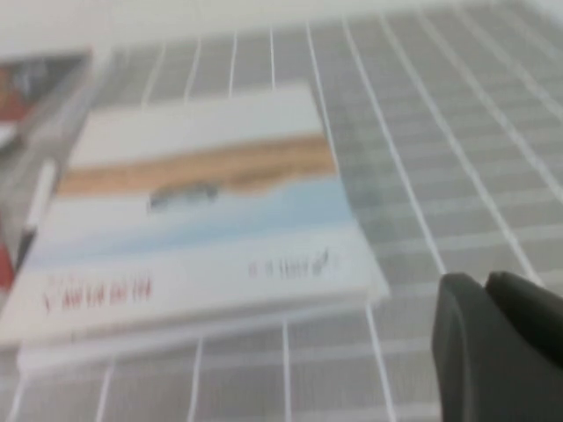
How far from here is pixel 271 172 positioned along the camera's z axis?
38.5cm

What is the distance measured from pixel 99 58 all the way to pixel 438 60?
1.270ft

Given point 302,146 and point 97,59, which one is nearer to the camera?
point 302,146

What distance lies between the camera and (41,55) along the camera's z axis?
24.42 inches

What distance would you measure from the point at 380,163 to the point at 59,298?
9.90 inches

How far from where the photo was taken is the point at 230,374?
0.279 metres

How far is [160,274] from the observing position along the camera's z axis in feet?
1.034

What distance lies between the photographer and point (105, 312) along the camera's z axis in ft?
0.972

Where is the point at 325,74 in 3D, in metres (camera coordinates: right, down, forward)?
(0.054, -0.152, 0.567)

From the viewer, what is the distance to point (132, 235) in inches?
13.68

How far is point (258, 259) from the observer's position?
315 millimetres

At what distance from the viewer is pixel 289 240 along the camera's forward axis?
325 mm

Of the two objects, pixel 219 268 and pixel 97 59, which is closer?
pixel 219 268

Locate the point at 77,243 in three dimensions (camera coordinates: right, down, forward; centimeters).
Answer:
(-12.8, 1.7, 34.7)

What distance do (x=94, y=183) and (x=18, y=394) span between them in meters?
0.165

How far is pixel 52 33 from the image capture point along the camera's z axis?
26.48 inches

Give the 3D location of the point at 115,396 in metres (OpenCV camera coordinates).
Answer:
(-0.083, 0.094, 0.279)

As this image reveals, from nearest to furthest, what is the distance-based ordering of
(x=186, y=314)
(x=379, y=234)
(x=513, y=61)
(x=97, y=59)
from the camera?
(x=186, y=314)
(x=379, y=234)
(x=513, y=61)
(x=97, y=59)

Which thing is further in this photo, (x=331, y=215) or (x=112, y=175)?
(x=112, y=175)

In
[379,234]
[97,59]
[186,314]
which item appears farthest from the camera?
[97,59]

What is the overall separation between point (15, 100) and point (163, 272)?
313 mm

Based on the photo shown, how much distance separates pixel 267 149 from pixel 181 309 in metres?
0.166

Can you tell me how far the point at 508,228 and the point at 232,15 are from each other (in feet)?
1.555
